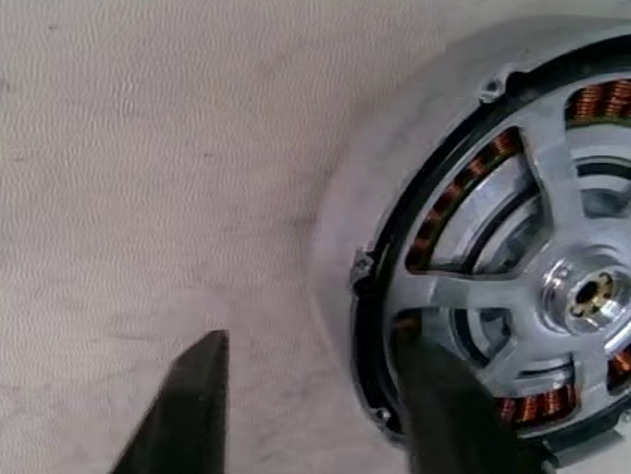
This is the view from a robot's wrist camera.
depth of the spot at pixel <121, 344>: 120 millimetres
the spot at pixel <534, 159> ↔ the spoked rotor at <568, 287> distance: 27 millimetres
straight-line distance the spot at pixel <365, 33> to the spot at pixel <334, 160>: 24 millimetres
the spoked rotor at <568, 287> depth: 108 millimetres
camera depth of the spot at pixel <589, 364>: 124 millimetres
